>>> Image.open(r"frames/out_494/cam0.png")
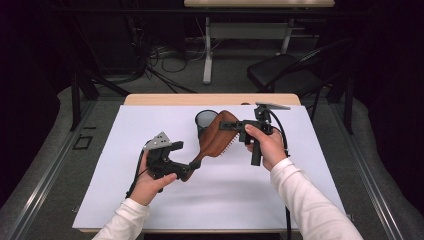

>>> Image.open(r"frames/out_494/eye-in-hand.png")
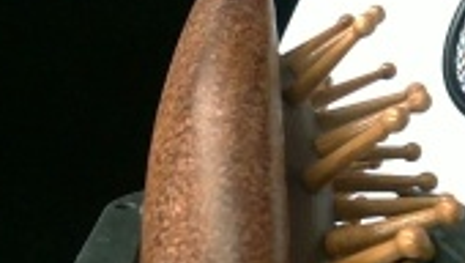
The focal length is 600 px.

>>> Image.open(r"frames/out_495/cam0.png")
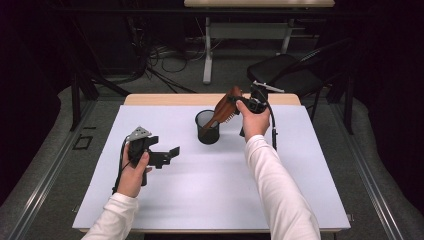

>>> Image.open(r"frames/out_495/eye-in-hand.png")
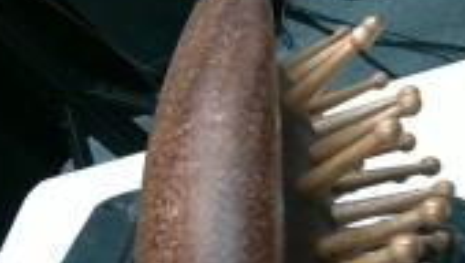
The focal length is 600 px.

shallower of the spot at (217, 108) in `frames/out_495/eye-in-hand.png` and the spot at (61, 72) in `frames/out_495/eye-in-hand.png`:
spot at (217, 108) in `frames/out_495/eye-in-hand.png`
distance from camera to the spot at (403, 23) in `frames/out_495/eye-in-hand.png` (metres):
1.46
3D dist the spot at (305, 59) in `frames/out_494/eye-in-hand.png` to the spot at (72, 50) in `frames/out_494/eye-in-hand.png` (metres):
1.22
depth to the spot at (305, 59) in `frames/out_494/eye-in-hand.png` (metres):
0.09
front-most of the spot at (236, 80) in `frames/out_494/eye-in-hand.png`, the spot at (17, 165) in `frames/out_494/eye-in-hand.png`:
spot at (236, 80) in `frames/out_494/eye-in-hand.png`
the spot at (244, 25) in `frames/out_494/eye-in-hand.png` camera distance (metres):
0.08
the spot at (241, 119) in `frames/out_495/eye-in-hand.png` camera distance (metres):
0.07
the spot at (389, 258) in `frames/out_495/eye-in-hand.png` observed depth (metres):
0.08
